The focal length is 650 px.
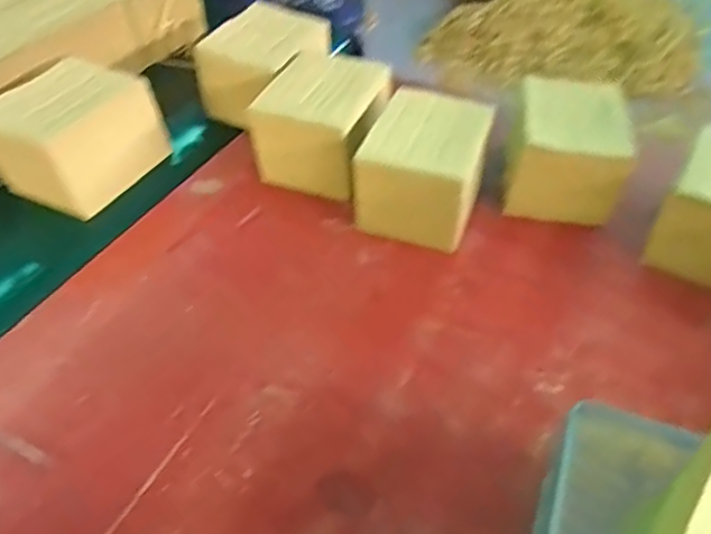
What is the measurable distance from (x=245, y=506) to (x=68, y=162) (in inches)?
18.10

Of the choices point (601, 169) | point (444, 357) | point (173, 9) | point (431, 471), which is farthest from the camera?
point (173, 9)

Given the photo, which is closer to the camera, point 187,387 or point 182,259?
point 187,387

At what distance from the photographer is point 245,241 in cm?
75.5

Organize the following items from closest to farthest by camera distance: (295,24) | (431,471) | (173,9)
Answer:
(431,471) → (295,24) → (173,9)

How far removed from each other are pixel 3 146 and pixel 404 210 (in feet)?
1.464

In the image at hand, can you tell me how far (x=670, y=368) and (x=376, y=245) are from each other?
0.331m

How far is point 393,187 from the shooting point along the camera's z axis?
2.232 ft

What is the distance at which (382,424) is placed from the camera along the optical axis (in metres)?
0.568

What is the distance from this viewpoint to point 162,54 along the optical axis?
1.022 metres

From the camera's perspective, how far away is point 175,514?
506mm

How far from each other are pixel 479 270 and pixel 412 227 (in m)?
0.090

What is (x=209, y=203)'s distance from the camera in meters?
0.794

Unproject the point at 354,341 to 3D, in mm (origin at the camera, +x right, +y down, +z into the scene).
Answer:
(-1, 74, 641)

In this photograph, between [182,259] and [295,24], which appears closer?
[182,259]

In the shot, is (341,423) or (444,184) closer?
(341,423)

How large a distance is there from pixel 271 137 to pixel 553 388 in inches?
16.64

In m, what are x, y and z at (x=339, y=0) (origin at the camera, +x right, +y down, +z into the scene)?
(-0.032, -0.526, 1.276)

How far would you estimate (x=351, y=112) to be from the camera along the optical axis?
753 millimetres

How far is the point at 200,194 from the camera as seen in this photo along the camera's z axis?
80.7 centimetres

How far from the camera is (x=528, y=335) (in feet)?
2.133

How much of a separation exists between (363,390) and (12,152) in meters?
0.474

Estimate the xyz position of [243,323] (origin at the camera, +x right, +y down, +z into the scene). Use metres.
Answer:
(-0.112, 0.057, 0.649)
